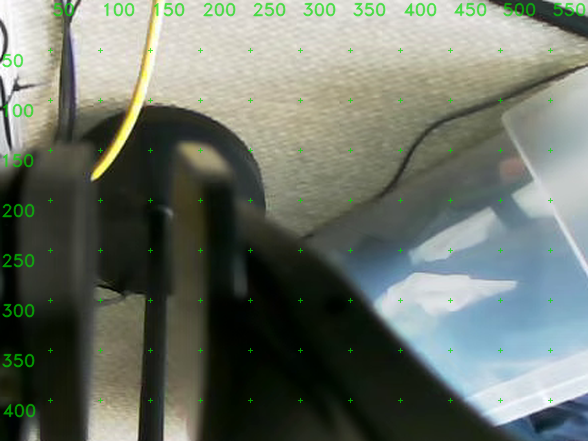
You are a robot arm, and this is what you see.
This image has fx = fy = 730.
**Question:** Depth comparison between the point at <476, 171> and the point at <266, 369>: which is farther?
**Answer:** the point at <476, 171>

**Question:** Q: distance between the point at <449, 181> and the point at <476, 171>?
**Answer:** about 26 millimeters

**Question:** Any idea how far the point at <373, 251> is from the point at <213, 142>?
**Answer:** about 205 millimeters

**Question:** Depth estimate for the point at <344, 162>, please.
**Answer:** about 763 millimeters

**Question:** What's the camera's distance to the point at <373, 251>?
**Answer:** about 789 millimeters

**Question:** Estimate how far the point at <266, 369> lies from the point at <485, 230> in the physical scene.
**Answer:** about 682 millimeters

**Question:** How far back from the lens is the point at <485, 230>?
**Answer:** about 746 millimeters

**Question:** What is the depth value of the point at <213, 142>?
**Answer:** about 712 millimeters

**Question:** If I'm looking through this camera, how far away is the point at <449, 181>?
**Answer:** about 771 millimeters

